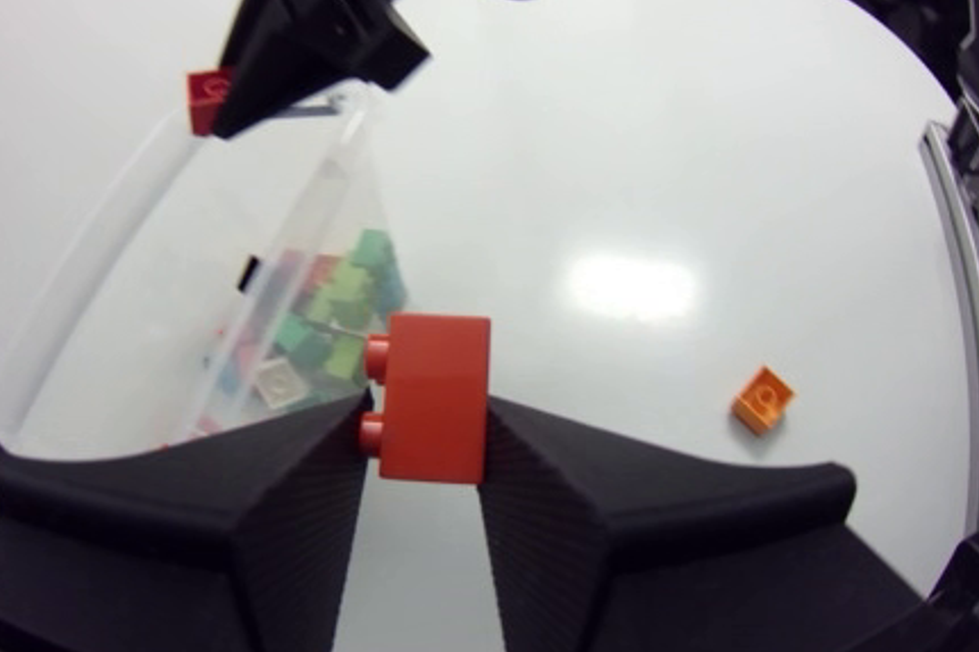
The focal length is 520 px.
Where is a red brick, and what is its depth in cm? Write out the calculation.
Position in the image: (434, 396)
Endpoints: (419, 479), (429, 314)
Span in the image = sqrt((429 - 419)**2 + (479 - 314)**2) = 165 px
Real span ~ 3.4 cm
Distance from the camera = focal length * real span / span in the image = 520 * 3.4 / 165 = 10.7 cm
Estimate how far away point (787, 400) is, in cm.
26.0
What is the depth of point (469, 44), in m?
0.614
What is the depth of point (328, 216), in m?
0.245
